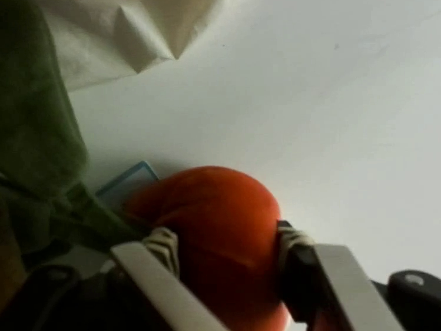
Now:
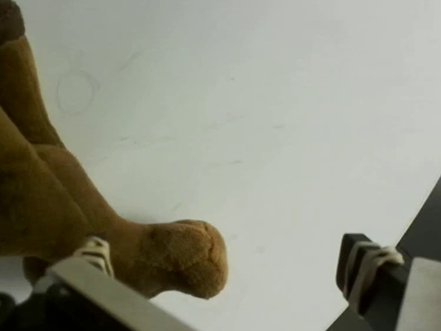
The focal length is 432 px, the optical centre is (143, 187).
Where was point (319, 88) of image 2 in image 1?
hidden
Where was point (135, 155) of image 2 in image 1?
hidden
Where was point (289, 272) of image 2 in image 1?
out of view
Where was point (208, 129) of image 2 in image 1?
hidden
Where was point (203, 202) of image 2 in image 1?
out of view
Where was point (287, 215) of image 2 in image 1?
out of view
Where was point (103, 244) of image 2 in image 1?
on the gripper
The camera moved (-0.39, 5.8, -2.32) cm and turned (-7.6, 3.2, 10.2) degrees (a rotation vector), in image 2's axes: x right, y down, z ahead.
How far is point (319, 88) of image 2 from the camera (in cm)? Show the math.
Match in image 1: hidden, so can't triangulate
Depth ≈ 24.1 cm
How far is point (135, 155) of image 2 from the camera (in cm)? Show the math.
Match in image 1: hidden, so can't triangulate
Depth ≈ 25.3 cm
